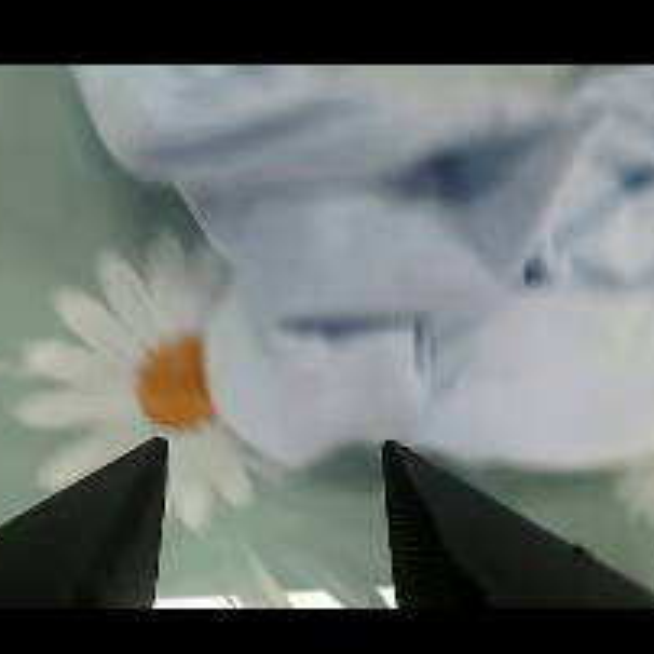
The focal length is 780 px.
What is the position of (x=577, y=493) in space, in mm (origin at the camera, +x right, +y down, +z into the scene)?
(134, 89, 421)

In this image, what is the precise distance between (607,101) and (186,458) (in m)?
0.279

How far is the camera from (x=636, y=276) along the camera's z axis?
1.393 feet

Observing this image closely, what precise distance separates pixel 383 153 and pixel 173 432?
0.493 feet

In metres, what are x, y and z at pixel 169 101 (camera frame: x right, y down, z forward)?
(-0.059, -0.085, 0.294)

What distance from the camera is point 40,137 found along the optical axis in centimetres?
27.0

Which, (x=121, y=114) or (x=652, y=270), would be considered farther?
(x=652, y=270)

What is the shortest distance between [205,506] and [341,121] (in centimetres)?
16.9

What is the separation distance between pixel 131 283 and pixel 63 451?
0.066 m

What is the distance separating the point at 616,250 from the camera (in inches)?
16.38

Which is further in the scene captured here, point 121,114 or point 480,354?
point 480,354

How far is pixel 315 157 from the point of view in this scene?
1.066ft

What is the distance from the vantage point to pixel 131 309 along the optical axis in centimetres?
28.5

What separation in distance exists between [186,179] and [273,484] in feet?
0.420

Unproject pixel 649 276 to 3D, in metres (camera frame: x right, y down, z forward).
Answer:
(0.174, -0.027, 0.430)

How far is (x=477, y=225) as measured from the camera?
0.368 meters

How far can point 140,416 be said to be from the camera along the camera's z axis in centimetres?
28.8

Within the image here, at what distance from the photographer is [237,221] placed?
12.07 inches

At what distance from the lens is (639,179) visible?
423 millimetres

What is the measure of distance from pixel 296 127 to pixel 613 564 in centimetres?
30.6

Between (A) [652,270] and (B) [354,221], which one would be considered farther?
(A) [652,270]
